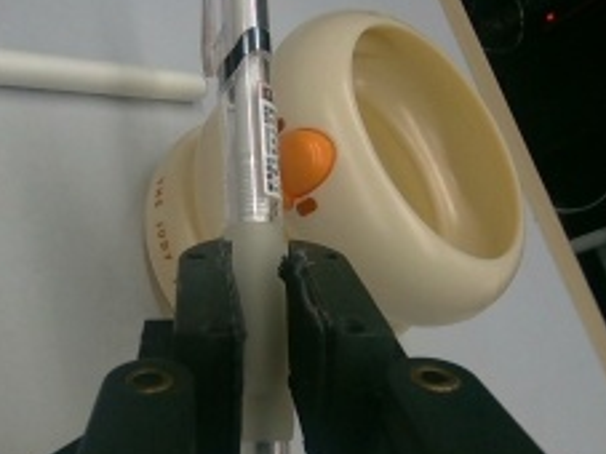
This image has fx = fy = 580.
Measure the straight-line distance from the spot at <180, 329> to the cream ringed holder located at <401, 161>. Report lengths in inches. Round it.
7

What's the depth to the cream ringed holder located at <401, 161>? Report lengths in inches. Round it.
9

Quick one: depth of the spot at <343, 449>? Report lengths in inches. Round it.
3

